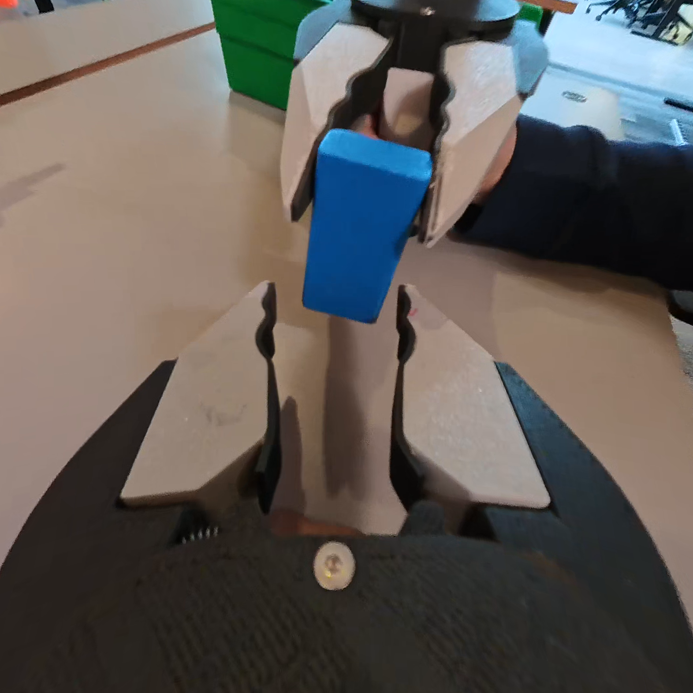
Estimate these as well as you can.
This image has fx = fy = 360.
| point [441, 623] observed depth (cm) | 5 |
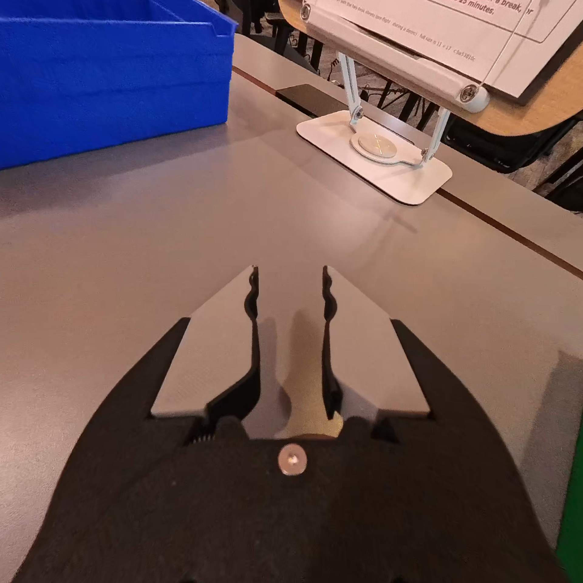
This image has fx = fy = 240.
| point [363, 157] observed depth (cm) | 37 |
